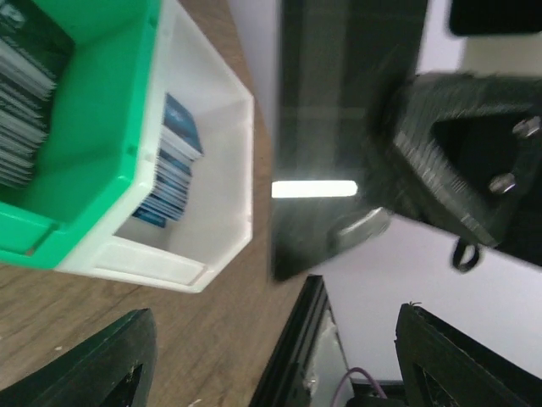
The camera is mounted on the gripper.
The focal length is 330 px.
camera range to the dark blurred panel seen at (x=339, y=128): 9.0 cm
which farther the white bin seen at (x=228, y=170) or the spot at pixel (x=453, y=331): the white bin seen at (x=228, y=170)
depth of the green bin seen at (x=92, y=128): 18.1 cm
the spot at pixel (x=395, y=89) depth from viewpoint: 9.5 cm
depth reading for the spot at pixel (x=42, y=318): 18.9 cm
